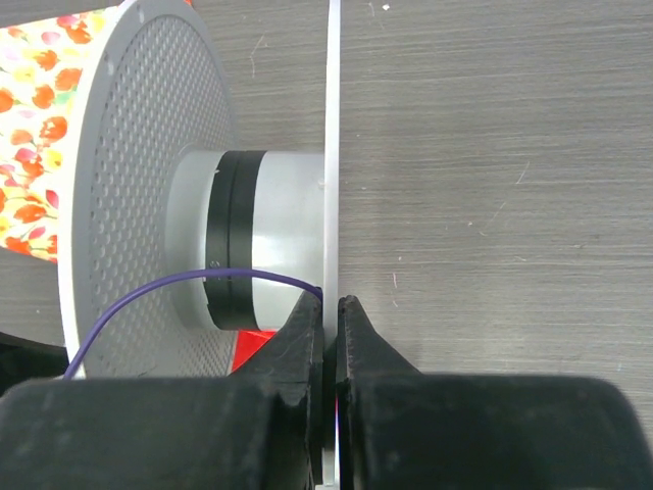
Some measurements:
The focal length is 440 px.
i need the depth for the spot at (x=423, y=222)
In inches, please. It's roughly 19.7 inches from the lens.
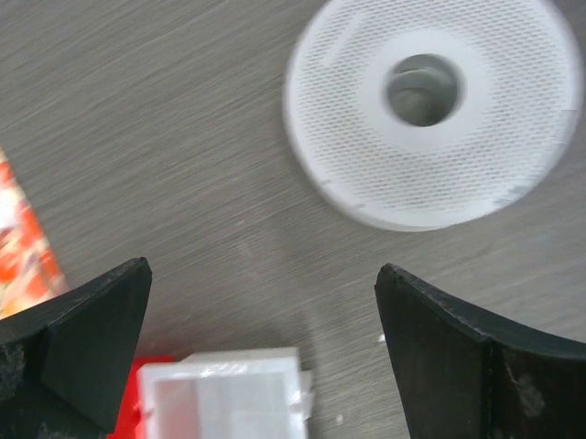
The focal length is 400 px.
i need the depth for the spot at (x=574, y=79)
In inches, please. It's roughly 10.9 inches from the lens.
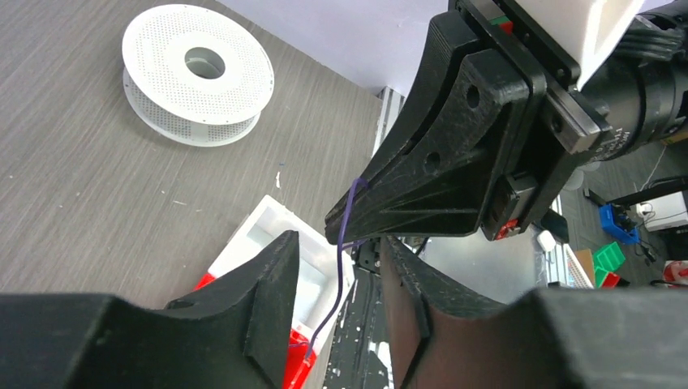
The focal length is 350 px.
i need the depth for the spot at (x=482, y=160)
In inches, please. It's roughly 5.6 inches from the lens.
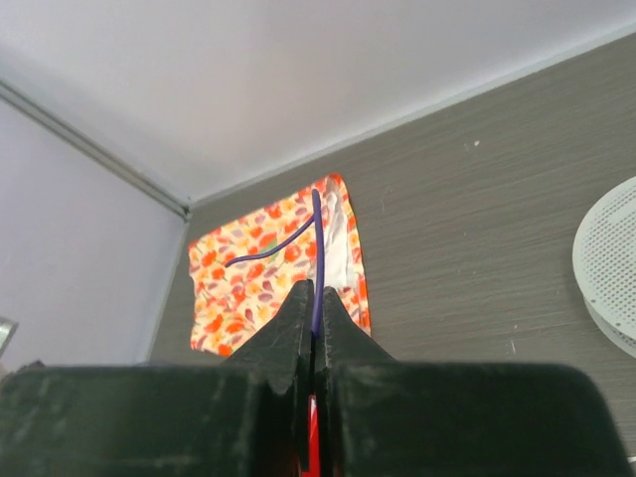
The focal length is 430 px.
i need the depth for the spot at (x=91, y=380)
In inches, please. It's roughly 1.4 inches from the lens.
